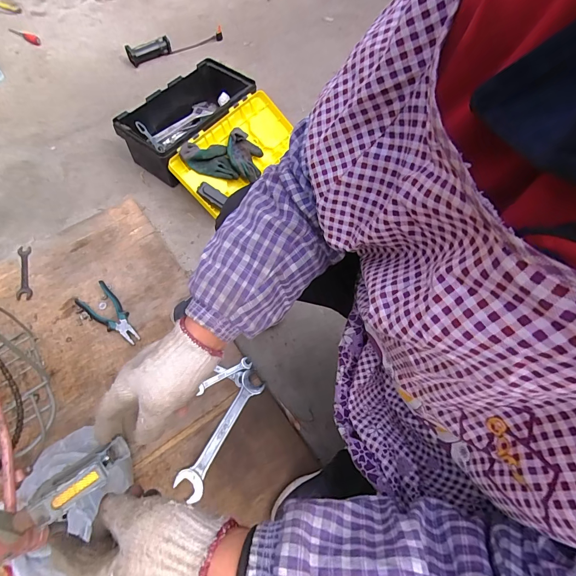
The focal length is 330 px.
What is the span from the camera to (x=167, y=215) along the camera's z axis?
95.3 centimetres

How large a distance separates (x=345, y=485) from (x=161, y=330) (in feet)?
1.686

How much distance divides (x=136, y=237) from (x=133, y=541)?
0.779 metres

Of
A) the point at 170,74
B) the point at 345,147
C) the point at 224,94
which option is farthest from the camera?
the point at 170,74

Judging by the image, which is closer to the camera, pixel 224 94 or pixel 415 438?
pixel 415 438

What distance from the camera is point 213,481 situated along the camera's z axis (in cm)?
67.7

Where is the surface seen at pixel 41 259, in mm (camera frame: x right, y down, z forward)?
(-678, -78, 817)

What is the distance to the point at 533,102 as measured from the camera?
0.155 metres

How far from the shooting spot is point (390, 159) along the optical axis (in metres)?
0.230

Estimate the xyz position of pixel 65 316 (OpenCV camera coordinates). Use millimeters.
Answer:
(-563, 70, 769)

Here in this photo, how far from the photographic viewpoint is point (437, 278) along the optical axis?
189mm

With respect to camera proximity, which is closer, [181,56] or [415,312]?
[415,312]

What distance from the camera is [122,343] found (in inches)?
30.01

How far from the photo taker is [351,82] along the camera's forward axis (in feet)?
0.761

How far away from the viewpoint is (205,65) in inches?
41.13

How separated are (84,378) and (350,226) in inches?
29.12

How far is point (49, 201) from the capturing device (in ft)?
3.030

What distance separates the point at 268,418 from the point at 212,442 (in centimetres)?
13.0

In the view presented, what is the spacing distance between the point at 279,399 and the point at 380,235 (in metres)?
0.618

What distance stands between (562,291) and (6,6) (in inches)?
90.49

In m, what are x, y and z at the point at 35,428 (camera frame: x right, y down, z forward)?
(-0.553, 0.304, 0.671)

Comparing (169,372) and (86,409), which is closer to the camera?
(169,372)

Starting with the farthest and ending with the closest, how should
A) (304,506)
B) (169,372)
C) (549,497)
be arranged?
(169,372)
(304,506)
(549,497)
